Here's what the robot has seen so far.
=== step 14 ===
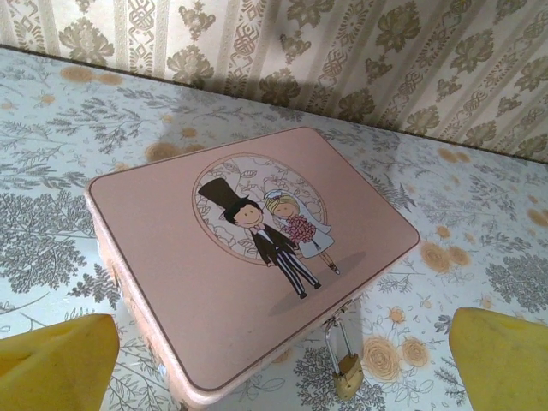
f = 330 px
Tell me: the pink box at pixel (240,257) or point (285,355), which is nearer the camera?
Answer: the pink box at pixel (240,257)
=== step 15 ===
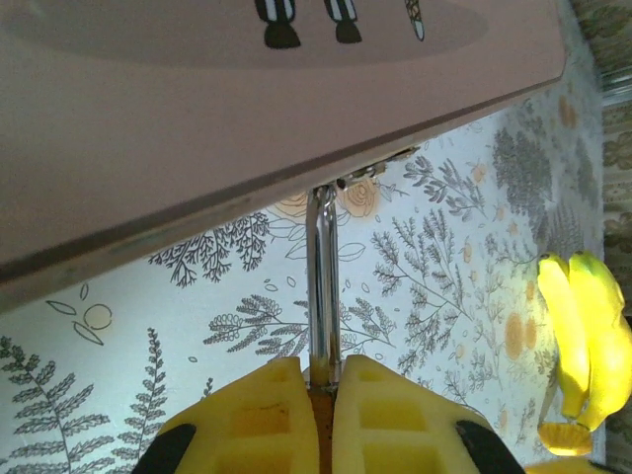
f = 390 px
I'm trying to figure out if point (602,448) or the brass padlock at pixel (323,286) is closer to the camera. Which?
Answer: the brass padlock at pixel (323,286)
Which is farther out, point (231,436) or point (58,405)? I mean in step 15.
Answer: point (58,405)
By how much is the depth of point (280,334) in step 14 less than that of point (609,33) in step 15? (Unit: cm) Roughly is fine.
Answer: 36 cm
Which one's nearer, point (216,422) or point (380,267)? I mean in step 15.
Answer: point (216,422)
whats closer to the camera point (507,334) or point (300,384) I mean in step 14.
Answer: point (507,334)
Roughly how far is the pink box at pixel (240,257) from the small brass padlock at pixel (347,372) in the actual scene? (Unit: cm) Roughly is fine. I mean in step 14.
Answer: about 13 cm
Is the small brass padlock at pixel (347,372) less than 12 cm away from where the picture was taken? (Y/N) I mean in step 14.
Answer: N
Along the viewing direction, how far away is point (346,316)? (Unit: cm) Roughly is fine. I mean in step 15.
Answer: about 18 cm
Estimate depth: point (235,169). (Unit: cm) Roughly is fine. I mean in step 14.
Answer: about 30 cm
